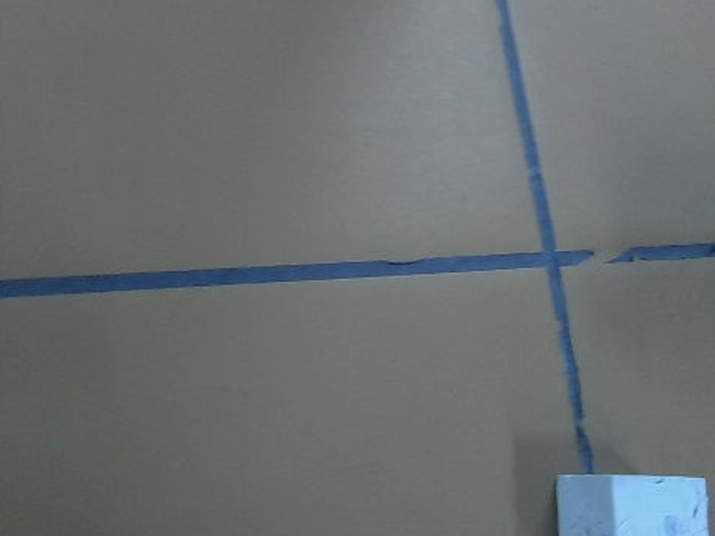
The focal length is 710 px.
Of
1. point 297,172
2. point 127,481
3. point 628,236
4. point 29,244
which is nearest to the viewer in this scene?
point 127,481

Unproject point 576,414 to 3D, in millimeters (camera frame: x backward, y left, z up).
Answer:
(-429, -135, -90)

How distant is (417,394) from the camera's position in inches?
16.36

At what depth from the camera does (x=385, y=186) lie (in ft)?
1.469

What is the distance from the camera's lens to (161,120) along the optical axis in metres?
0.434

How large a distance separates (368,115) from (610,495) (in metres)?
0.268

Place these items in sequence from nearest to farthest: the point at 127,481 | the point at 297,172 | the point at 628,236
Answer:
1. the point at 127,481
2. the point at 297,172
3. the point at 628,236

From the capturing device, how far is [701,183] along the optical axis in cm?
49.0

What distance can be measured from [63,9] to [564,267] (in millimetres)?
344

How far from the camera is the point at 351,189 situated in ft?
1.454

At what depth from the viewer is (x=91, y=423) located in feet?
1.255

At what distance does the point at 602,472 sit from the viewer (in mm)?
422

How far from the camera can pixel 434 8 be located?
48.9cm

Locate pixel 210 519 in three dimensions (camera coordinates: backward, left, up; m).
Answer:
(-0.379, 0.077, -0.133)

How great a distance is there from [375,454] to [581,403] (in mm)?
133

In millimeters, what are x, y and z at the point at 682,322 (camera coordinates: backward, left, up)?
(-458, -215, -36)

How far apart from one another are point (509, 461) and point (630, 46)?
31.2 cm

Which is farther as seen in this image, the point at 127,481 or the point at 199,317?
the point at 199,317

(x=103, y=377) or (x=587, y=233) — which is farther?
(x=587, y=233)

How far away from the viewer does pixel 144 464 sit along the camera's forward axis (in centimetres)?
38.1

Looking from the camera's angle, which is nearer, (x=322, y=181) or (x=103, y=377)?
(x=103, y=377)

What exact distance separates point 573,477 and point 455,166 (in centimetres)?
20.5

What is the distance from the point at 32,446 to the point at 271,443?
12.0cm
